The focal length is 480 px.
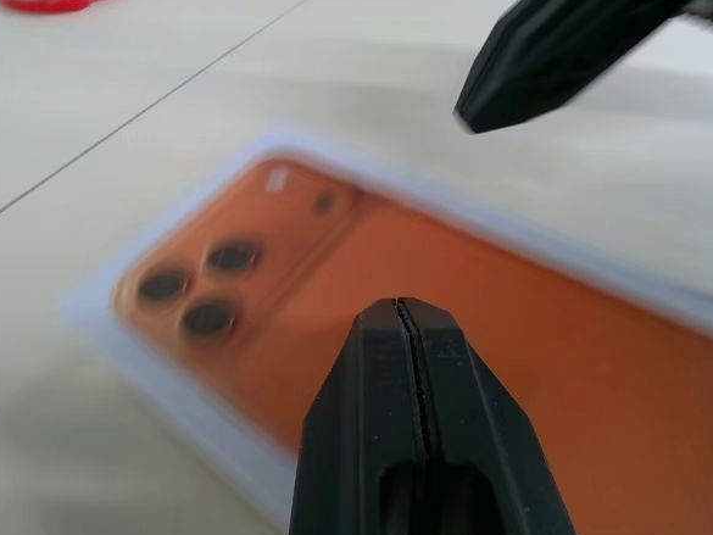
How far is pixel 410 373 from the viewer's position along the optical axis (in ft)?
0.219

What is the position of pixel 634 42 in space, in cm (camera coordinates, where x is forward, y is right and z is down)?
(12.6, 7.3, -6.0)

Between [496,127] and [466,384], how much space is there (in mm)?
106

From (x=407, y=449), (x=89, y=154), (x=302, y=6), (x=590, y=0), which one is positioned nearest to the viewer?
(x=407, y=449)

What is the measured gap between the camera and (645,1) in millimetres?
120

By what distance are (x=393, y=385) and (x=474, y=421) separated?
1.1cm

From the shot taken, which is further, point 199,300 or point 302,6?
point 302,6

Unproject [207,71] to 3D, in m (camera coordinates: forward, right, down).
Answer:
(0.315, -0.098, -0.130)

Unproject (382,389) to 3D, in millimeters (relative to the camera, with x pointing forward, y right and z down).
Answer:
(64, 3, 16)

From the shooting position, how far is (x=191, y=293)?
142 millimetres

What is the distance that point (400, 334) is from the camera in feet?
0.243

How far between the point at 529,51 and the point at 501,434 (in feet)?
0.378

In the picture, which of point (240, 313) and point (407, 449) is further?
point (240, 313)

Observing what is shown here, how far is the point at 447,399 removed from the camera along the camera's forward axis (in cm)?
6.3

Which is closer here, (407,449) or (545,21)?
(407,449)

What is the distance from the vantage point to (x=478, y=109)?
14.6 centimetres

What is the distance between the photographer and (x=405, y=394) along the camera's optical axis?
0.209 ft

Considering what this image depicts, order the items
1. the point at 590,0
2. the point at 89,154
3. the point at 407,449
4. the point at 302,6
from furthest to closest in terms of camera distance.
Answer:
the point at 302,6 > the point at 89,154 > the point at 590,0 > the point at 407,449

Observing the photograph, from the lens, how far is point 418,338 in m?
0.073

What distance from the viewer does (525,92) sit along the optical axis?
0.137 meters

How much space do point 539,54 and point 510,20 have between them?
1.8cm

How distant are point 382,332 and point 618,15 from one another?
10.9cm
